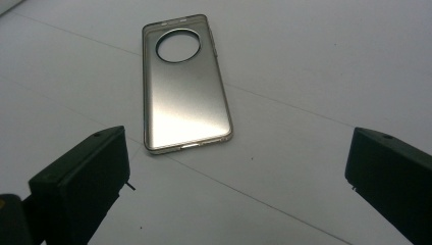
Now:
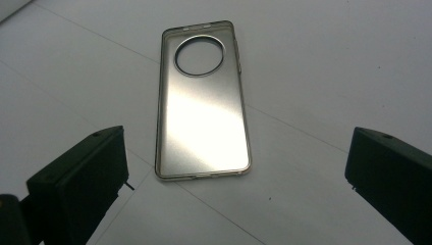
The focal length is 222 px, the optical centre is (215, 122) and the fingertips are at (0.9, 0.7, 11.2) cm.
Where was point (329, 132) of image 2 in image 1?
[299, 99]
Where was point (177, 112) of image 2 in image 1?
[161, 94]
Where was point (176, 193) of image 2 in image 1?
[166, 164]
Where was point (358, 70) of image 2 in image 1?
[318, 48]
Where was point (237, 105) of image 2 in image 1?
[216, 84]
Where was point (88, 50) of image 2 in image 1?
[71, 49]
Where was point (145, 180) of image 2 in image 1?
[135, 156]
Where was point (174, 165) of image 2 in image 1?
[162, 138]
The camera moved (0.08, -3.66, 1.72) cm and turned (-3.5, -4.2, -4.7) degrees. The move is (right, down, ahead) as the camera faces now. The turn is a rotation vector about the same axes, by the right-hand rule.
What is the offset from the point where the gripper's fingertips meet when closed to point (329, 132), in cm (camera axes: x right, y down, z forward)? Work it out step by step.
Match in image 1: (299, 99)
Lens distortion: small
Without the rotation = (299, 99) rotated by (3.5, 4.2, 4.7) degrees = (321, 92)
Disparity in y = 92 - 132 = -40 px
Pixels from centre = 92 - 122 = -30 px
Depth = (focal length * move down - pixels from centre * move ahead) / disparity = (222 * (-3.66) - (-30) * 1.72) / (-40) = (-812.52 - (-51.6)) / (-40) = -760.92 / (-40) = 19.0 cm
Right of the camera = (x - centre x) * depth / focal length = (329 - 215) * 19.0 / 222 = 9.8 cm
Down from the camera = (y - centre y) * depth / focal length = (132 - 122) * 19.0 / 222 = 0.9 cm
From the fingertips = (right, down, depth) - fingertips = (9.8, 0.9, 19.0) - (0.9, 0.7, 11.2) = (8.9, 0.2, 7.8) cm
Would the fingertips close on that exact spot? no
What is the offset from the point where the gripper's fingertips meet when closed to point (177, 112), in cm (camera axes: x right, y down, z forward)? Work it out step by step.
Match in image 1: (161, 94)
Lens distortion: small
Without the rotation = (161, 94) rotated by (3.5, 4.2, 4.7) degrees = (180, 77)
Disparity in y = 77 - 112 = -35 px
Pixels from centre = 77 - 122 = -45 px
Depth = (focal length * move down - pixels from centre * move ahead) / disparity = (222 * (-3.66) - (-45) * 1.72) / (-35) = (-812.52 - (-77.4)) / (-35) = -735.12 / (-35) = 21.0 cm
Right of the camera = (x - centre x) * depth / focal length = (177 - 215) * 21.0 / 222 = -3.6 cm
Down from the camera = (y - centre y) * depth / focal length = (112 - 122) * 21.0 / 222 = -0.9 cm
From the fingertips = (right, down, depth) - fingertips = (-3.6, -0.9, 21.0) - (0.9, 0.7, 11.2) = (-4.5, -1.6, 9.8) cm
Would the fingertips close on that exact spot? no
